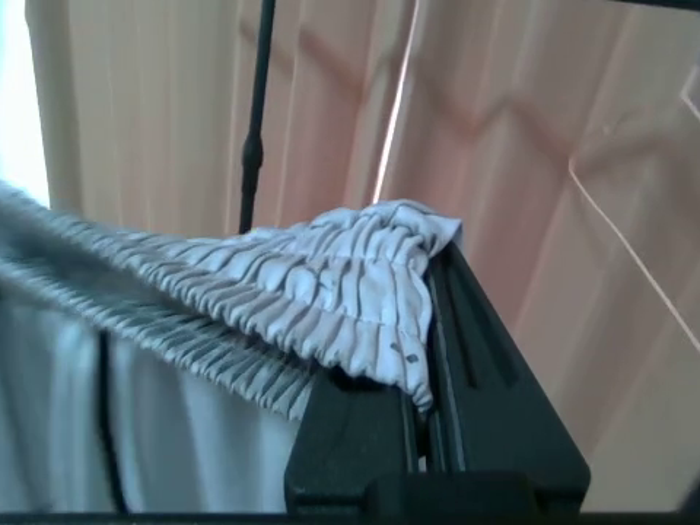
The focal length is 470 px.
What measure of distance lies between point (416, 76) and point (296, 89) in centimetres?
24.7

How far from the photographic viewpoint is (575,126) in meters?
0.606

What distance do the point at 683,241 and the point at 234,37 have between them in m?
0.831

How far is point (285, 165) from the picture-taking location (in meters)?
0.935

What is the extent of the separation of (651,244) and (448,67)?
37.6cm

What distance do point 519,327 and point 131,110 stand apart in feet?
3.471

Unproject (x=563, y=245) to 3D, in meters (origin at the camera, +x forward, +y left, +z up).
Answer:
(0.663, -0.305, 0.024)

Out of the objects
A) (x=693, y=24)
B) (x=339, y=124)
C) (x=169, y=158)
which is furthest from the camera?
(x=169, y=158)

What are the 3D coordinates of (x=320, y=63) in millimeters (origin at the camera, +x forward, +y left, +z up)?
(837, 51, 351)

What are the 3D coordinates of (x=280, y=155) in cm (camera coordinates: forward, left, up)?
(92.5, 13.2, 20.8)

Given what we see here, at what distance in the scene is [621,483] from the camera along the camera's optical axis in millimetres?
723

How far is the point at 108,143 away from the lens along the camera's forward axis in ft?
4.365

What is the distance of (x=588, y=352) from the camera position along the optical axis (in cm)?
67.9

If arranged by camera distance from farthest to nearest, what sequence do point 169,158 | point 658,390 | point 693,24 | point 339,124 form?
point 169,158, point 339,124, point 658,390, point 693,24

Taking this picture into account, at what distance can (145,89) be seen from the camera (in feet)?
3.786

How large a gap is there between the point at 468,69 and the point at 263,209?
1.648ft

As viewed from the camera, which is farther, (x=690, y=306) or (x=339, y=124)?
(x=339, y=124)

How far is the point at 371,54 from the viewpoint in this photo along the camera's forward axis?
2.480 feet

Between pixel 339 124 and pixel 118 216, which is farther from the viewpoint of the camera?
pixel 118 216

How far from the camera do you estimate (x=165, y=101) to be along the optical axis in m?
1.123

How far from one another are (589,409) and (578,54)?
0.521 m

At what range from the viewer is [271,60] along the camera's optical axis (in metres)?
0.838
